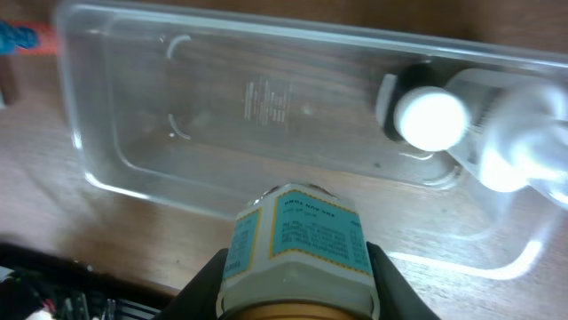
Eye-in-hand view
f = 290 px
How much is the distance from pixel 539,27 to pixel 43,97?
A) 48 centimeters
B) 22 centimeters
A
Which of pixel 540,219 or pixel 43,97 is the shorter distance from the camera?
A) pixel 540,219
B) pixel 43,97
A
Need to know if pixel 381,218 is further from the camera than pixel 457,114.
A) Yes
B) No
A
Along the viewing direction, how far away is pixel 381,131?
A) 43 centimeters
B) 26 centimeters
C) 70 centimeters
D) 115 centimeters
B
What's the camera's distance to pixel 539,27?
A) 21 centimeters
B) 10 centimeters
A
